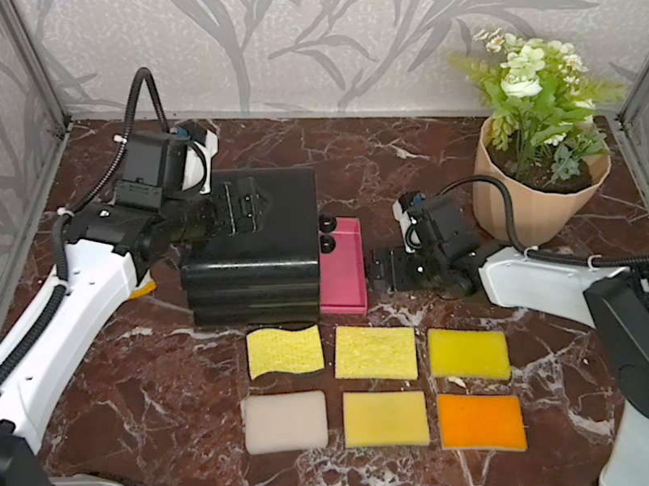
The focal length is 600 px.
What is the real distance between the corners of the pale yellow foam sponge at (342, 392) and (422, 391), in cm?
11.4
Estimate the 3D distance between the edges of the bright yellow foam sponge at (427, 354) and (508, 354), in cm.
12.1
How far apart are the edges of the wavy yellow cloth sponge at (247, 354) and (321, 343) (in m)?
0.11
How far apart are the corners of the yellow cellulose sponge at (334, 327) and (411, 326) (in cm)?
11.9
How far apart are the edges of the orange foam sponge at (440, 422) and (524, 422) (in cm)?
11.8
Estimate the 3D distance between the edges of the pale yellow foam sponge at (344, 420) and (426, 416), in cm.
11.6
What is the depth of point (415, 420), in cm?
83.1
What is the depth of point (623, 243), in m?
1.05
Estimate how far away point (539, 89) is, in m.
0.85
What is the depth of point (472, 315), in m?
0.95
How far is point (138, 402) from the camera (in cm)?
86.5
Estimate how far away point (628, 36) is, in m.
1.13
